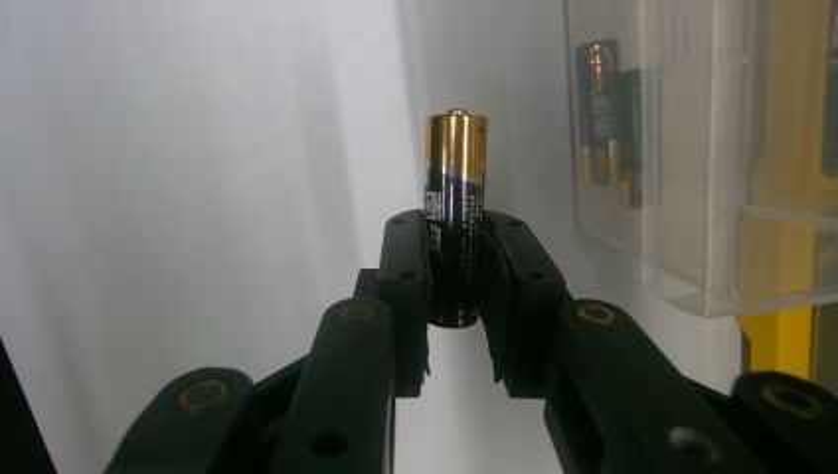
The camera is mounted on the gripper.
How long is the battery at column 455, row 129 at its longest point?
1. 218 millimetres
2. 103 millimetres
3. 49 millimetres
3
Hey, how wide's the battery at column 455, row 129 (millimetres)?
13 millimetres
What depth does the camera see the battery at column 455, row 129 at?
1. 89 millimetres
2. 159 millimetres
1
